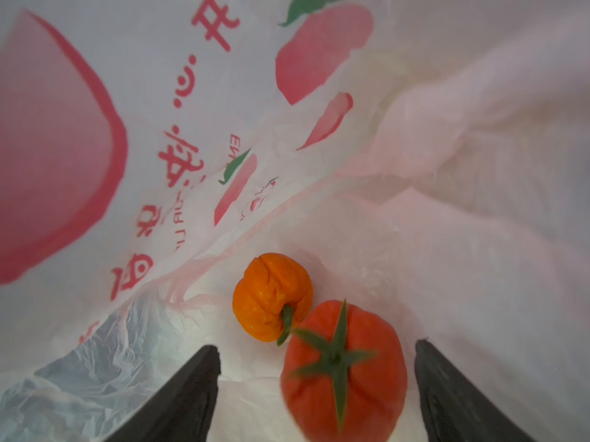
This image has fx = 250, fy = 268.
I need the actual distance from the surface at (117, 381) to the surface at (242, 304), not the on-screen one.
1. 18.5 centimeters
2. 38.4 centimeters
1
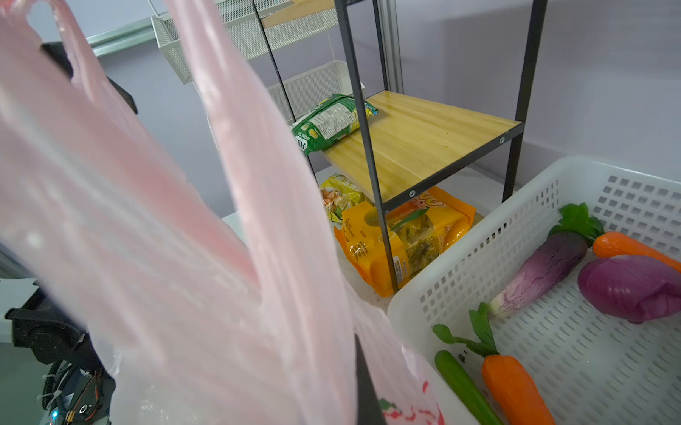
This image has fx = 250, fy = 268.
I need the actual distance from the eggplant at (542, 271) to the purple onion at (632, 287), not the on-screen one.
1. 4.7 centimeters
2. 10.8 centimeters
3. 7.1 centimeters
3
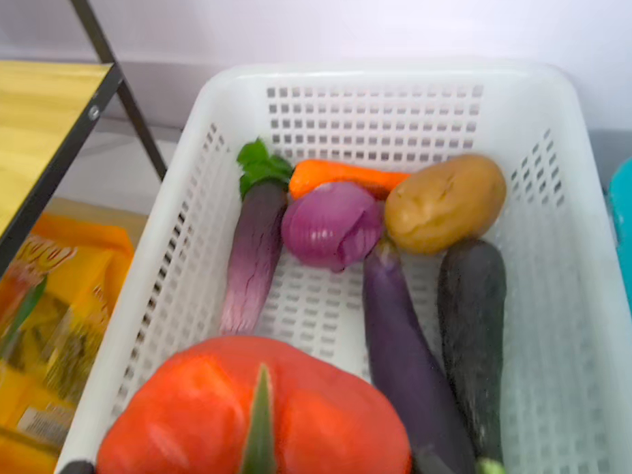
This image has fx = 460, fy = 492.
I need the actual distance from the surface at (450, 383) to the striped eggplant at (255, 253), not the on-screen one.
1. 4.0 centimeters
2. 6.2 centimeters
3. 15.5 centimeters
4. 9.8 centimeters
3
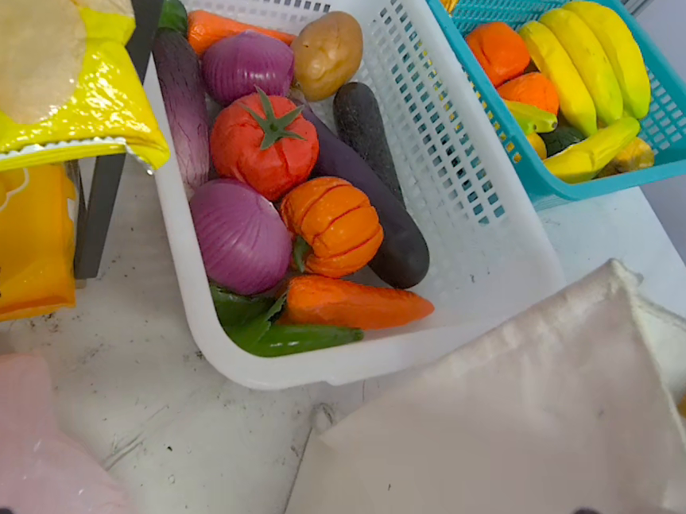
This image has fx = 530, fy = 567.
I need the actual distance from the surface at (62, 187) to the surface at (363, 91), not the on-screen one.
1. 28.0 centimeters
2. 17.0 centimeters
1
